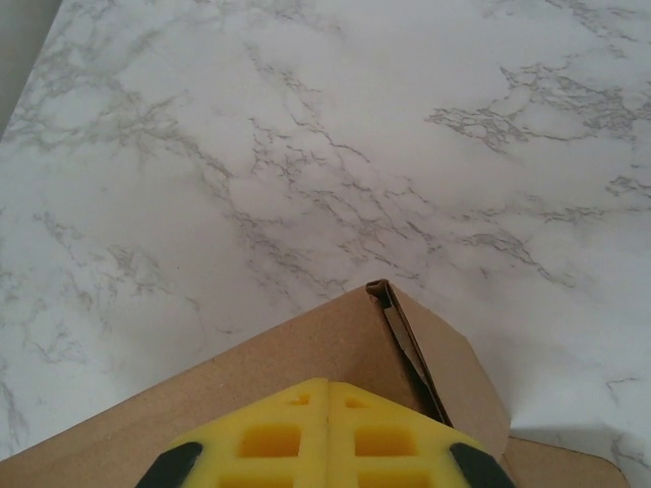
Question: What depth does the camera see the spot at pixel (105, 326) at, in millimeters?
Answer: Looks like 357 millimeters.

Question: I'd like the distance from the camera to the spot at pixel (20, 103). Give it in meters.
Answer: Around 0.522 meters.

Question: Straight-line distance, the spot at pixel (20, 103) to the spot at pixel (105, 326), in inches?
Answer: Roughly 14.5 inches.

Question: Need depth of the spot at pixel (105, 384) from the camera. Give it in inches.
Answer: 13.4 inches, roughly.

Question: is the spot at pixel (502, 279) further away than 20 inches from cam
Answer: nope

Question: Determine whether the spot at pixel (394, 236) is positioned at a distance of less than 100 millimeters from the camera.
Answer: nope

